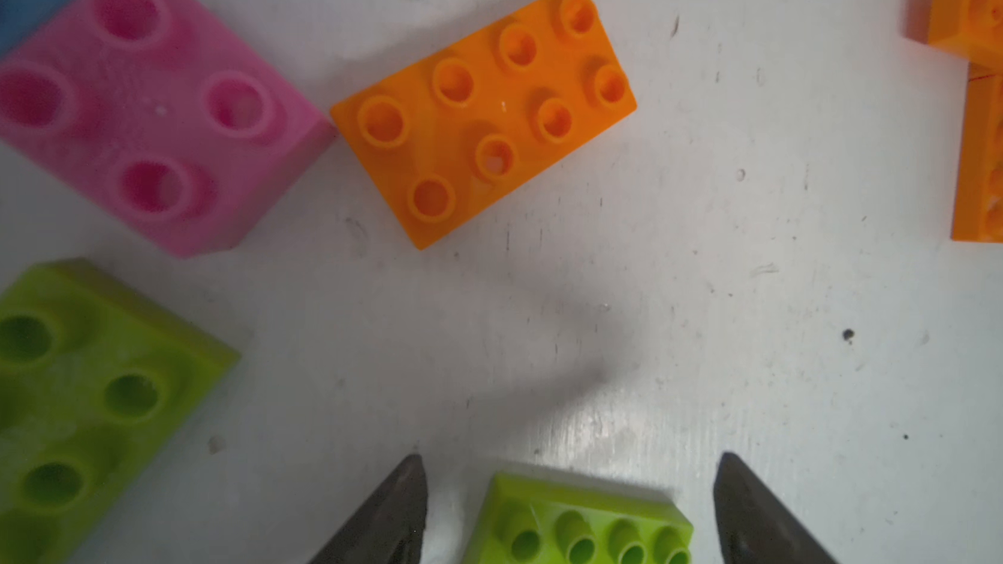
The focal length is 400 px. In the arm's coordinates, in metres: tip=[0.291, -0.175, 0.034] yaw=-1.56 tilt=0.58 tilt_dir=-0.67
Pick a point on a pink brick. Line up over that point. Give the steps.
Pink brick: pixel (134, 97)
Going straight down, the gripper lands at: (527, 432)
Gap right in the image: about -0.070 m
Gap up in the image: about 0.071 m
Image right, in the arm's axes = (cos(yaw), sin(yaw)) = (cos(-1.56), sin(-1.56)) = (0.011, -1.000)
Image up, in the arm's axes = (-sin(yaw), cos(yaw)) = (1.000, 0.011)
Move = gap right * image right + gap up * image up = -0.070 * (0.011, -1.000) + 0.071 * (1.000, 0.011) = (0.070, 0.071) m
Goal = tip + move = (0.291, -0.175) + (0.070, 0.071) = (0.361, -0.104) m
Distance to move = sqrt(0.070^2 + 0.071^2) = 0.100 m
Lined up already (within 0.02 m)? 0.100 >= 0.02, so no
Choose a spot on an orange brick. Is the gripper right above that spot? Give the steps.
Orange brick: pixel (490, 110)
Going straight down, the gripper lands at: (527, 432)
Gap right in the image: about -0.013 m
Gap up in the image: about 0.075 m
Image right, in the arm's axes = (cos(yaw), sin(yaw)) = (cos(-1.56), sin(-1.56)) = (0.011, -1.000)
Image up, in the arm's axes = (-sin(yaw), cos(yaw)) = (1.000, 0.011)
Move = gap right * image right + gap up * image up = -0.013 * (0.011, -1.000) + 0.075 * (1.000, 0.011) = (0.075, 0.014) m
Goal = tip + move = (0.291, -0.175) + (0.075, 0.014) = (0.366, -0.161) m
Distance to move = sqrt(0.075^2 + 0.014^2) = 0.076 m
Lined up (within 0.02 m)? 0.076 >= 0.02, so no
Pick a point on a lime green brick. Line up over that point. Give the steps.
Lime green brick: pixel (74, 377)
Going straight down, the gripper lands at: (527, 432)
Gap right in the image: about -0.084 m
Gap up in the image: about 0.029 m
Image right, in the arm's axes = (cos(yaw), sin(yaw)) = (cos(-1.56), sin(-1.56)) = (0.011, -1.000)
Image up, in the arm's axes = (-sin(yaw), cos(yaw)) = (1.000, 0.011)
Move = gap right * image right + gap up * image up = -0.084 * (0.011, -1.000) + 0.029 * (1.000, 0.011) = (0.028, 0.084) m
Goal = tip + move = (0.291, -0.175) + (0.028, 0.084) = (0.319, -0.091) m
Distance to move = sqrt(0.028^2 + 0.084^2) = 0.089 m
Lined up already (within 0.02 m)? 0.089 >= 0.02, so no
